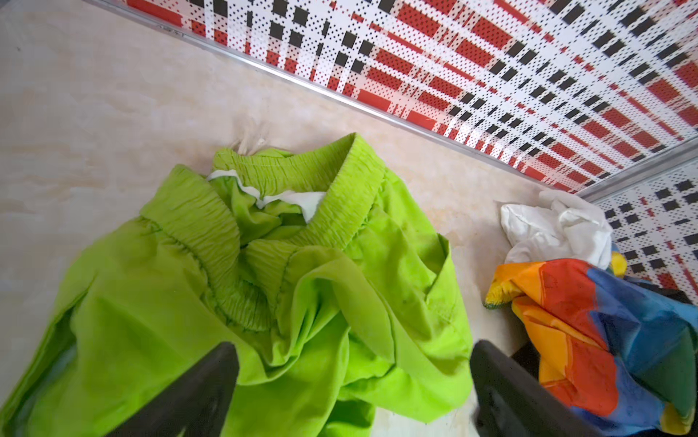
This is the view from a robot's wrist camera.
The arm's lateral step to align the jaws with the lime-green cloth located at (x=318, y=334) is 25 mm left.
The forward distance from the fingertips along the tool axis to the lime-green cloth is 67 mm.
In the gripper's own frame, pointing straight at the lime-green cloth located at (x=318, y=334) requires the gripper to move down.
